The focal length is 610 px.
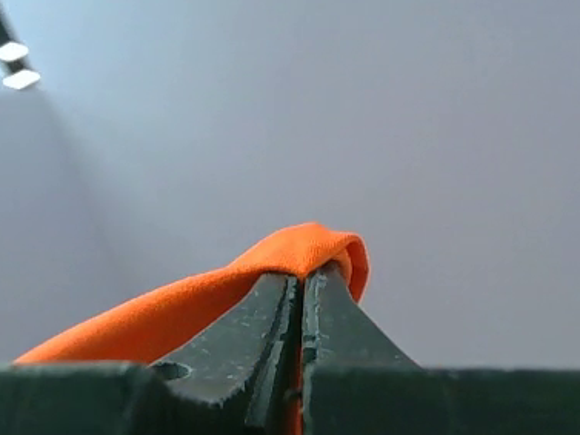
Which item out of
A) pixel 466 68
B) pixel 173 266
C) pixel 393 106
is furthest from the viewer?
pixel 173 266

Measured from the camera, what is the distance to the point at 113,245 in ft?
3.609

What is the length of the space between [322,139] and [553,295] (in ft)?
1.179

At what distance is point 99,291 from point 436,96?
2.454 feet

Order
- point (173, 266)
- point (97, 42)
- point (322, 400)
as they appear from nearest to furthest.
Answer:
point (322, 400), point (97, 42), point (173, 266)

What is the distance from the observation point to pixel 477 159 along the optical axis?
2.374 ft

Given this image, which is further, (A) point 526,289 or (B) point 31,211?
(B) point 31,211

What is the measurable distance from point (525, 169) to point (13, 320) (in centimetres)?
81.7

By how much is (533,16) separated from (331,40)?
24.6 cm

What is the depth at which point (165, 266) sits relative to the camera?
105.7 centimetres

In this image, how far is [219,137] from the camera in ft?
2.944

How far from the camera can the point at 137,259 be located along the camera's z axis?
1.083 m

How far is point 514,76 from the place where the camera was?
2.184 ft

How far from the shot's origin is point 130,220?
1.054m

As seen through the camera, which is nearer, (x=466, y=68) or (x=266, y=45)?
(x=466, y=68)

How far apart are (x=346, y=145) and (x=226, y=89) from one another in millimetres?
195

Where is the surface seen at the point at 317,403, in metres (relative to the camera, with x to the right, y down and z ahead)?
(0.002, 0.010, 0.034)

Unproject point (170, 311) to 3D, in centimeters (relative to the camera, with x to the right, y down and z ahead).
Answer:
(-2.7, 2.1, 14.2)

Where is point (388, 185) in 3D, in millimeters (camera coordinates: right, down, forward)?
(131, -43, 794)

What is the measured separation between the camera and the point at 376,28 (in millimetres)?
721

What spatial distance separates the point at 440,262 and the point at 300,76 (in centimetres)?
31.0

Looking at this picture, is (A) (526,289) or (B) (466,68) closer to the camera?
(B) (466,68)

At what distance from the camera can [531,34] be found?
640mm
